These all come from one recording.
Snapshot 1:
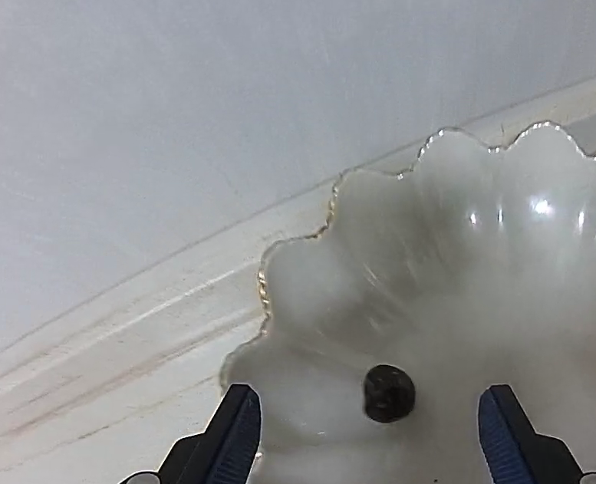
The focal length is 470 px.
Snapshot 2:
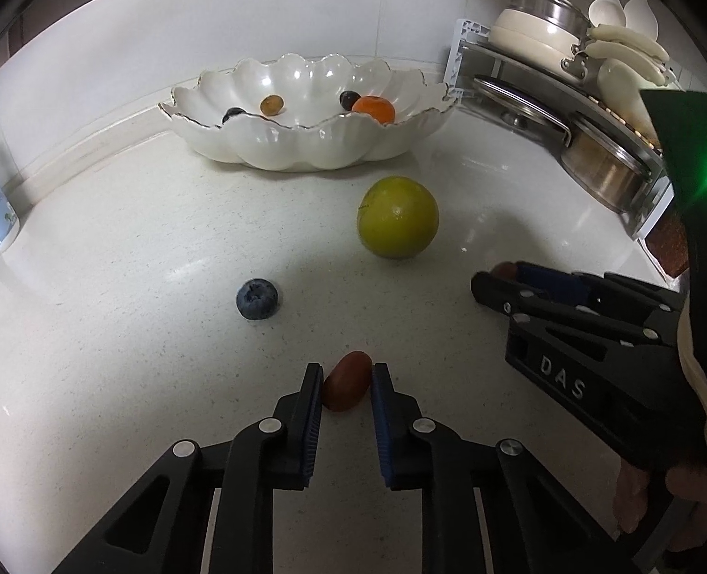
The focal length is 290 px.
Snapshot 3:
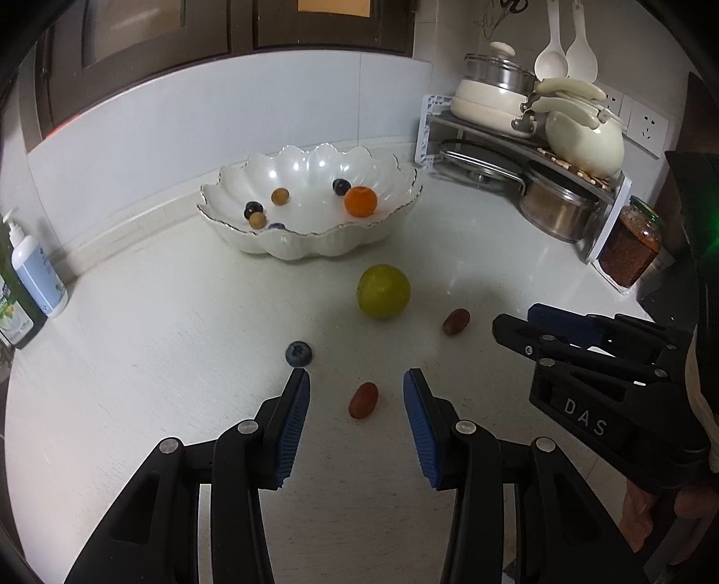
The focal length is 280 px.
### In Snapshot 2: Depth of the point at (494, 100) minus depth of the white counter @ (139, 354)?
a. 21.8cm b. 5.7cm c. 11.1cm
a

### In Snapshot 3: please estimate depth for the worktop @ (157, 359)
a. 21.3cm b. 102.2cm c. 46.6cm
a

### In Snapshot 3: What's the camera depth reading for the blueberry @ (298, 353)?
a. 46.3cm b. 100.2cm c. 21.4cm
c

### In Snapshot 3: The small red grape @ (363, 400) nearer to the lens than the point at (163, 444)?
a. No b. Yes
a

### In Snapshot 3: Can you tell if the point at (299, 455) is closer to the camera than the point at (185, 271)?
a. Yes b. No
a

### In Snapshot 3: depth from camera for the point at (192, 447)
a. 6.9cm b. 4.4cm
a

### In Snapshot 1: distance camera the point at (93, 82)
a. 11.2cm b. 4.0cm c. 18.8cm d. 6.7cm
c

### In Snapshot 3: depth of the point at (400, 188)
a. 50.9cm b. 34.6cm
b

